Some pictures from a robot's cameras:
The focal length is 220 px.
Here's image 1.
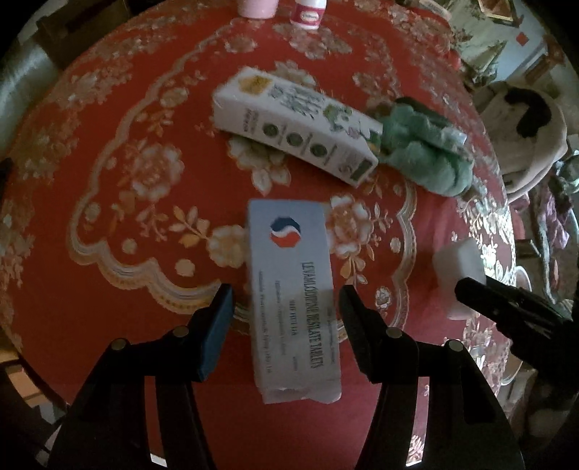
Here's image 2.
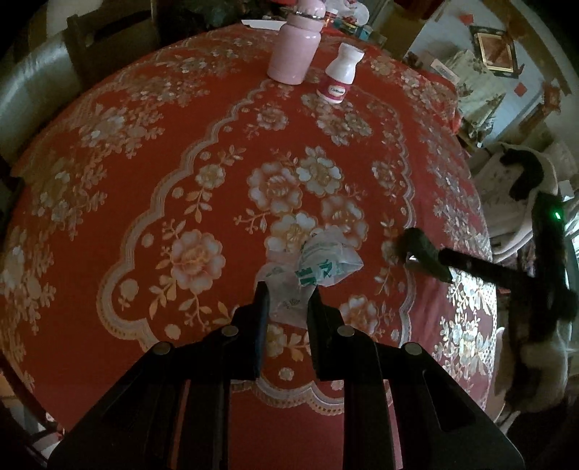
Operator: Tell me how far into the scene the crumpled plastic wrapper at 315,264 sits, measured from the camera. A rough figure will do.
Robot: around 108 mm
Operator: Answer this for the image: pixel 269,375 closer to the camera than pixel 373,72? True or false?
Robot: true
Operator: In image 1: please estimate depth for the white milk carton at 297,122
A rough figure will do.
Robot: around 126 mm
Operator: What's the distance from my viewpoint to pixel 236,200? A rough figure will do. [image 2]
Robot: around 196 mm
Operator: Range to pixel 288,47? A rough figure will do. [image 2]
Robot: around 255 mm
